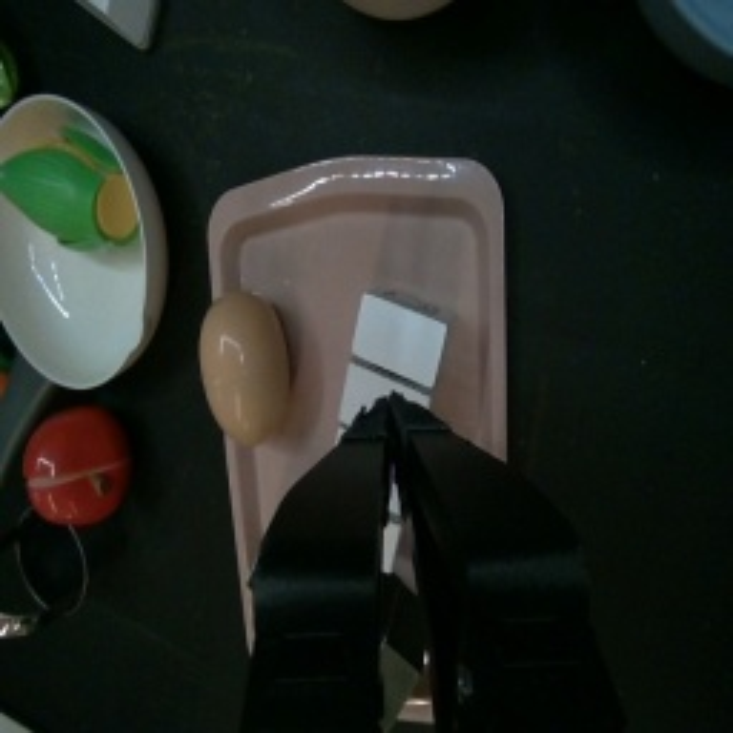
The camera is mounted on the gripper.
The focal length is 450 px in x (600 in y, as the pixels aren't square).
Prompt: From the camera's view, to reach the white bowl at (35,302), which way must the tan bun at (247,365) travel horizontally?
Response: Left.

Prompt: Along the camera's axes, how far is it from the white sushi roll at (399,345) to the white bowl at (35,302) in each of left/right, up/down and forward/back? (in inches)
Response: Left 8.7 inches, up 0.9 inches, forward 3.1 inches.

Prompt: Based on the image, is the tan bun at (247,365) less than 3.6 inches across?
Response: Yes.

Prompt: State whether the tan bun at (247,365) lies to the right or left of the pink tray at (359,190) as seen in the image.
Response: Left.

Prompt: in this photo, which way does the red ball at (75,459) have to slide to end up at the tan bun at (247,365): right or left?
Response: Right.

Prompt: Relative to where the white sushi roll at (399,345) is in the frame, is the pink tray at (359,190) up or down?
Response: Up.

